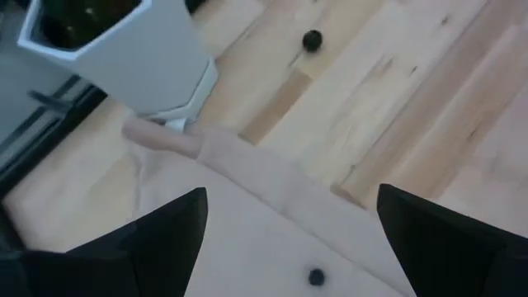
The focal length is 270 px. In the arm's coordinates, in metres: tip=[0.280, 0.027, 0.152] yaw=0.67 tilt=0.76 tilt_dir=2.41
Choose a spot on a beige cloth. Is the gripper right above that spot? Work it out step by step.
Beige cloth: pixel (285, 229)
Spot straight below the gripper: (303, 234)
Error right in the image ≈ -0.018 m
Error up in the image ≈ 0.004 m
Image right, in the arm's axes = (cos(yaw), sin(yaw)) = (cos(0.67), sin(0.67)) = (0.784, 0.621)
Image up, in the arm's axes = (-sin(yaw), cos(yaw)) = (-0.621, 0.784)
Move = error right × image right + error up × image up = -0.018 × (0.784, 0.621) + 0.004 × (-0.621, 0.784) = (-0.017, -0.008) m
Goal = tip + move = (0.280, 0.027) + (-0.017, -0.008) = (0.263, 0.019) m
Distance to move = √((-0.017)² + (-0.008)²) = 0.019 m
Lined up (within 0.02 m)? 0.019 < 0.02, so yes
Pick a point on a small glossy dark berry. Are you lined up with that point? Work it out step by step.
Small glossy dark berry: pixel (312, 40)
Spot straight below the gripper: (303, 234)
Error right in the image ≈ 0.022 m
Error up in the image ≈ 0.217 m
Image right, in the arm's axes = (cos(yaw), sin(yaw)) = (cos(0.67), sin(0.67)) = (0.784, 0.621)
Image up, in the arm's axes = (-sin(yaw), cos(yaw)) = (-0.621, 0.784)
Move = error right × image right + error up × image up = 0.022 × (0.784, 0.621) + 0.217 × (-0.621, 0.784) = (-0.118, 0.184) m
Goal = tip + move = (0.280, 0.027) + (-0.118, 0.184) = (0.162, 0.211) m
Distance to move = √((-0.118)² + 0.184²) = 0.219 m
Lined up (within 0.02 m)? 0.219 ≥ 0.02, so no
